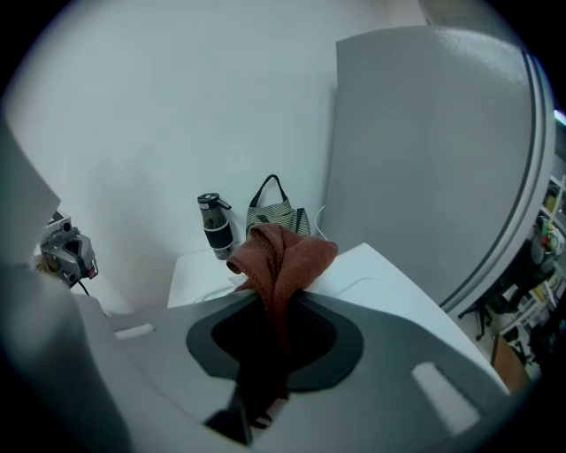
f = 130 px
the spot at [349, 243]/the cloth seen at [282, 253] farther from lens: the spot at [349, 243]
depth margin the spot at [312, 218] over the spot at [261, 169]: 21 centimeters
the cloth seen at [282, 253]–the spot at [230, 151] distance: 42 centimeters
